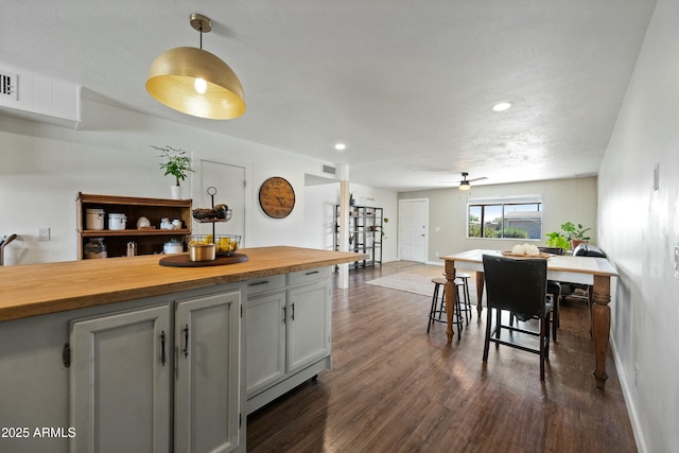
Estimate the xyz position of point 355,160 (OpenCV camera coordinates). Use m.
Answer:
(0.29, -1.14, 4.87)

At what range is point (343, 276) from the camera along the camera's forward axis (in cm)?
511

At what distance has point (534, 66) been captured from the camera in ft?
6.41

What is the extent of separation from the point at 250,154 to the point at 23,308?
336 centimetres

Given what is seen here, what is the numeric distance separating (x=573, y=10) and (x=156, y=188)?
12.2 ft

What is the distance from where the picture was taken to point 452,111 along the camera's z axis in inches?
107

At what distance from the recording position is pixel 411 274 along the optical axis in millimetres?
6695

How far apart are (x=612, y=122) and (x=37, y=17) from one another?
15.7 feet

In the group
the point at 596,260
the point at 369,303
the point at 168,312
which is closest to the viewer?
the point at 168,312

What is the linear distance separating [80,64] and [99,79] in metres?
0.21

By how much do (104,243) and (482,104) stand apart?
3844mm

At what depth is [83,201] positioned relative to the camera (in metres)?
2.46

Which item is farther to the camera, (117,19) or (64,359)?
(117,19)

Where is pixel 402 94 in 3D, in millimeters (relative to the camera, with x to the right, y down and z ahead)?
(540, -1126, 2393)

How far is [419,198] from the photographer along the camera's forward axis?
29.0 ft

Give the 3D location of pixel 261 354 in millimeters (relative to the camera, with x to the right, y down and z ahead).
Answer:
(-484, 796, 1734)

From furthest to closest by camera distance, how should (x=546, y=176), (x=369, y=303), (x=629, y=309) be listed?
(x=546, y=176) → (x=369, y=303) → (x=629, y=309)

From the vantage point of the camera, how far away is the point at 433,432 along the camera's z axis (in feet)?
5.41

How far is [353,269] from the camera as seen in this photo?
7164 millimetres

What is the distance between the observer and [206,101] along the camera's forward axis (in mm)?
1555

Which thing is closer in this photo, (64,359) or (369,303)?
(64,359)

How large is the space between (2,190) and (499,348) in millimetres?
4639
